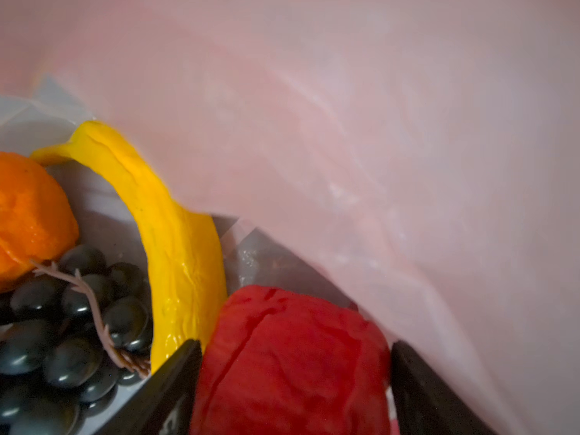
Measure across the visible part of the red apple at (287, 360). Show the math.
True size: about 5.8 cm
Endpoints: (203, 360), (390, 360)
Size in pixels = 390 - 203 = 187 px
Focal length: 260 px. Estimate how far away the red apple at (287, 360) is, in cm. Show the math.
Depth = focal length * true size / size in pixels = 260 * 5.8 / 187 = 8.1 cm
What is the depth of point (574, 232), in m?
0.123
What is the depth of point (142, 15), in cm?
14.7
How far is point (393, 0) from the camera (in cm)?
13.3
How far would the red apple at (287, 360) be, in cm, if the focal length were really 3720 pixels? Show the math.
Depth = focal length * true size / size in pixels = 3720 * 5.8 / 187 = 115.4 cm
